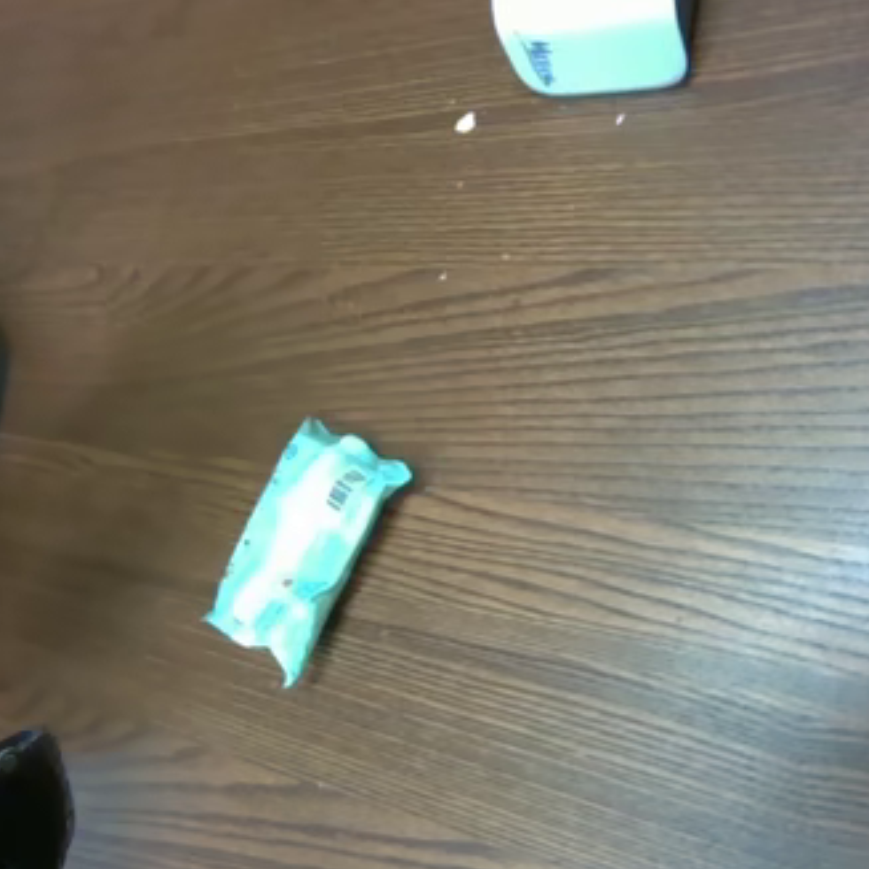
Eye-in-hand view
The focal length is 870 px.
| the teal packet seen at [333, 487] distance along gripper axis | 32.4 cm. |
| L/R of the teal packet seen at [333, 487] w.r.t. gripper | Left. |
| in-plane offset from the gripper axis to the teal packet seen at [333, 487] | Left by 7.8 cm, down by 12.5 cm. |
